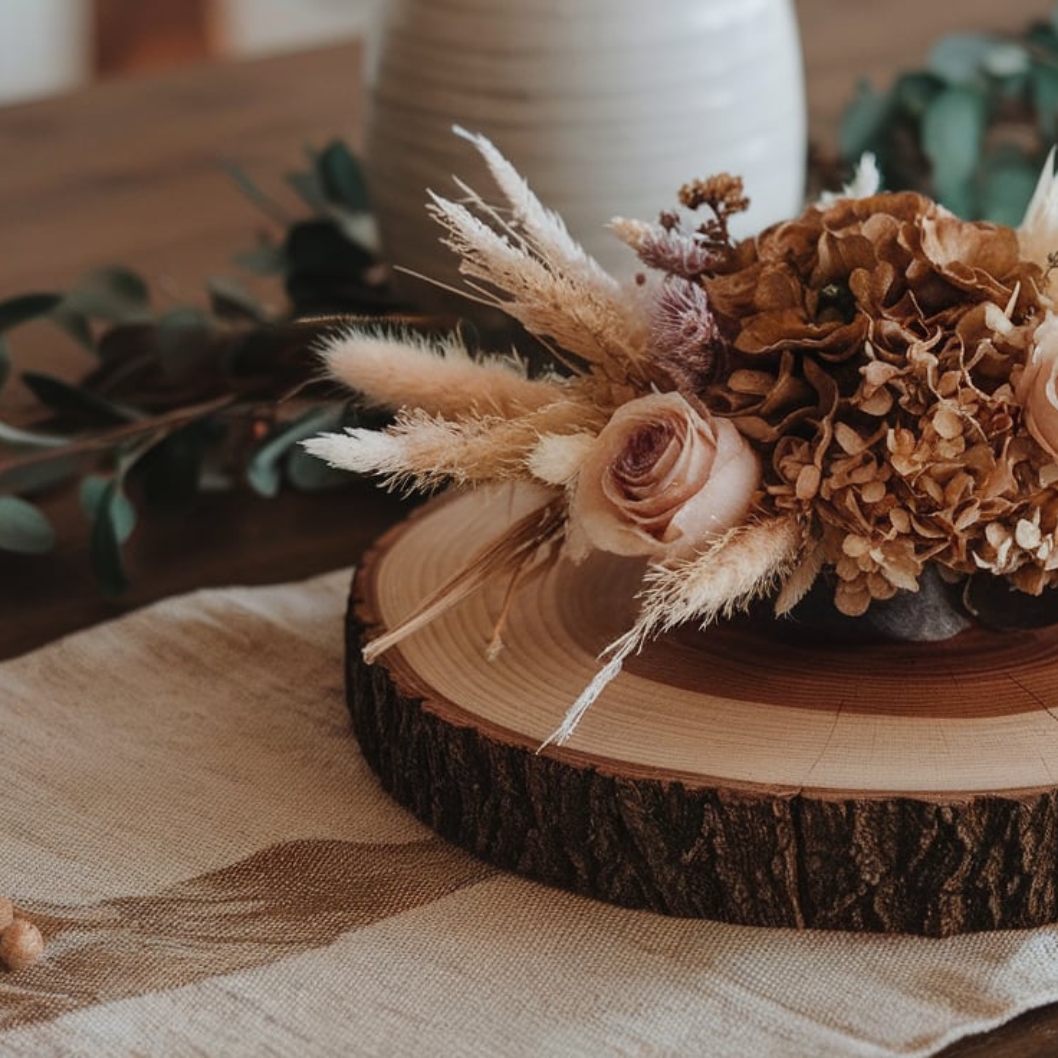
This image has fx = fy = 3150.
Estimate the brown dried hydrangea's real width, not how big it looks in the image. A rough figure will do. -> 4 inches
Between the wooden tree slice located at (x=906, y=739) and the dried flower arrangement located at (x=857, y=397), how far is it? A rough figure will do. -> 4 inches
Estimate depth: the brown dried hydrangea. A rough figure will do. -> 32 inches
